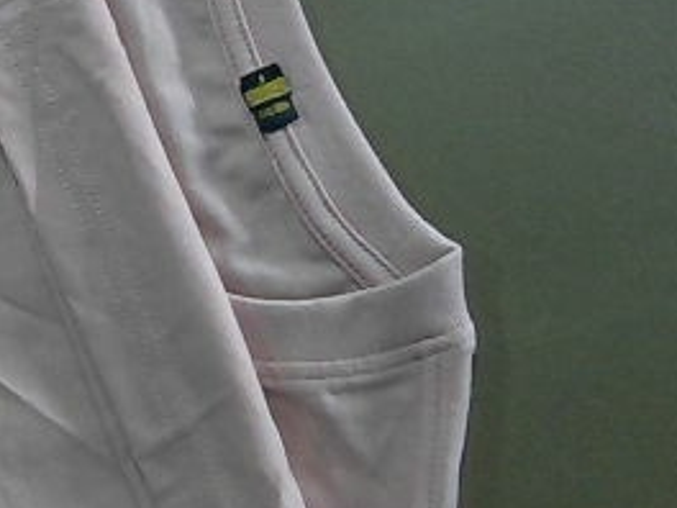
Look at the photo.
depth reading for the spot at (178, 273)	314 mm
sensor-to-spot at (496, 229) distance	310 mm
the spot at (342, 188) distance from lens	316 mm
